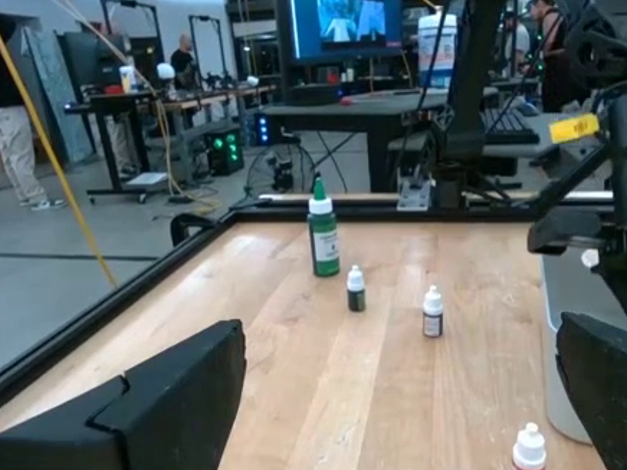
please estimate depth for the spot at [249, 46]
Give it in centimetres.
468.7 cm
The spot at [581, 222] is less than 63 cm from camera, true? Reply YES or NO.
YES
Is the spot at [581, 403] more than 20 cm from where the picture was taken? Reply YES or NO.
NO
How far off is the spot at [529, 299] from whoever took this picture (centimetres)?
47.5 cm
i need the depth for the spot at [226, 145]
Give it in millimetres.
4675 mm
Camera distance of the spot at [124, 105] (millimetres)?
3848 mm
